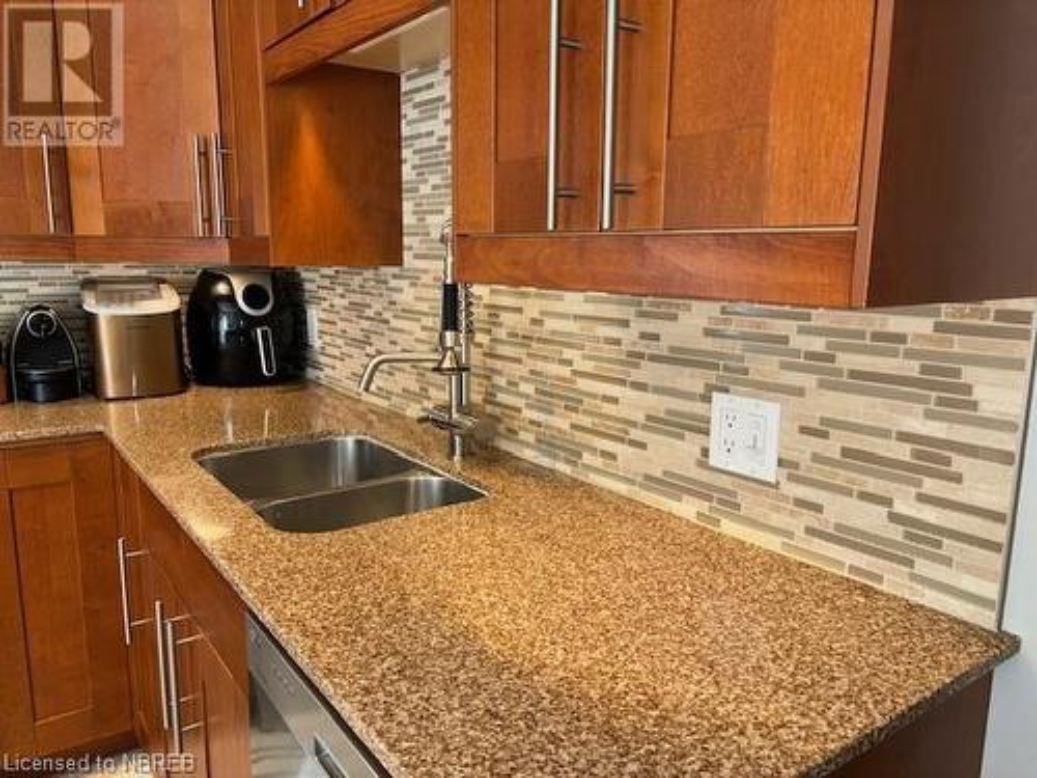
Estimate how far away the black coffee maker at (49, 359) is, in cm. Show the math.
Endpoints: (42, 303), (42, 403)
Real span ≈ 25.6 cm
Span in pixels = 403 − 303 = 100 px
Focal length ≈ 740 px
Depth = focal length × real span / span in pixels = 740 × 25.6 / 100 = 189.4 cm
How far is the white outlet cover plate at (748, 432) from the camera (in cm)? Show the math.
Endpoints: (744, 396), (744, 477)
Real span ≈ 11.1 cm
Span in pixels = 477 − 396 = 81 px
Depth = focal length × real span / span in pixels = 740 × 11.1 / 81 = 101.4 cm
